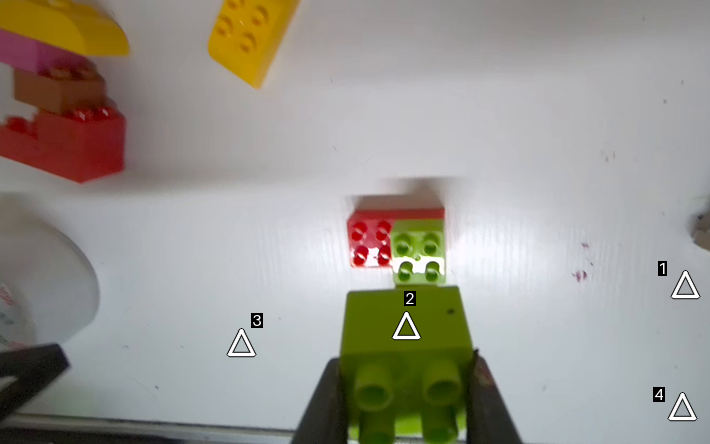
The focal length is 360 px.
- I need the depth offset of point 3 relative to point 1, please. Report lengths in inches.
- Approximately 3.8 in
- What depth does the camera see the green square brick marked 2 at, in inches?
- Approximately 3.6 in
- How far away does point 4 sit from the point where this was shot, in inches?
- Approximately 9.5 in
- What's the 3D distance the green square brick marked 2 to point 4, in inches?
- Approximately 11.3 in
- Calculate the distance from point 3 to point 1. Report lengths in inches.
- Approximately 12.7 in
